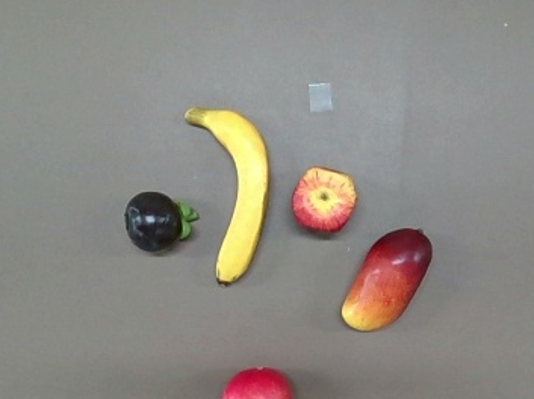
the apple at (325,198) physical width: 0.063 m
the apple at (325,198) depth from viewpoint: 0.582 m
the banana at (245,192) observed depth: 0.607 m
